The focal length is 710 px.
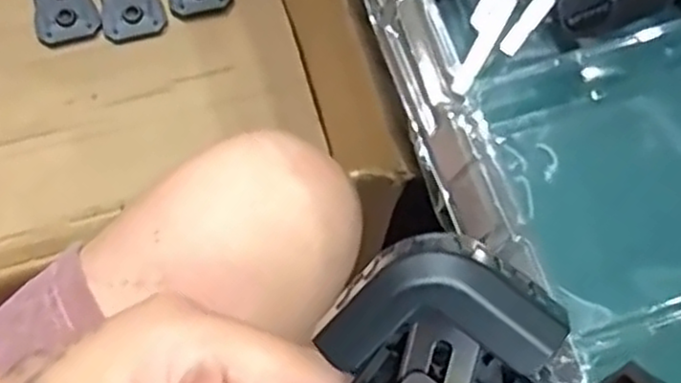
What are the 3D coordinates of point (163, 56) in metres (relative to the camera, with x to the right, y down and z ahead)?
(-0.173, -0.128, 0.684)

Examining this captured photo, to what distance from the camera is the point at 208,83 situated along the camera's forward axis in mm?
687

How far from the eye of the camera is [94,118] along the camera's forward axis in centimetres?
66.5

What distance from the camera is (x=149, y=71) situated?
67.9cm

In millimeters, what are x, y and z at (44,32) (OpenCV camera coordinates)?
(-284, -151, 669)

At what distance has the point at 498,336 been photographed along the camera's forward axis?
13.0cm

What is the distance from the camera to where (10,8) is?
0.673 metres

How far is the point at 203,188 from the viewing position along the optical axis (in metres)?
0.328

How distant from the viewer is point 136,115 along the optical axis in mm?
676

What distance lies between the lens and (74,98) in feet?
2.157

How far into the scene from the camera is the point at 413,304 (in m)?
0.126

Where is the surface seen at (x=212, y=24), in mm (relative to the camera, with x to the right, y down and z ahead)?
(-126, -159, 698)

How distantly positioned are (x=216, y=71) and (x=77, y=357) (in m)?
0.556
